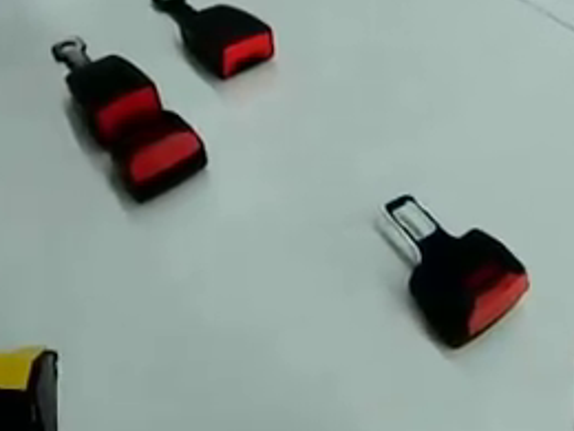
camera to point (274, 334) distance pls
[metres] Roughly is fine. Roughly 0.23 metres from the viewpoint.
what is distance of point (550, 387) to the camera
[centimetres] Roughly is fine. It's 21 centimetres away.
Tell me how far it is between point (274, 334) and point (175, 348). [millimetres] About 49 millimetres, straight-line.
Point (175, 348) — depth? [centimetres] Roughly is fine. Looks like 22 centimetres.
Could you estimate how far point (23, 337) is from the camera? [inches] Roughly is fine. I'd say 9 inches.
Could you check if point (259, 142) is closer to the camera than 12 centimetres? nope
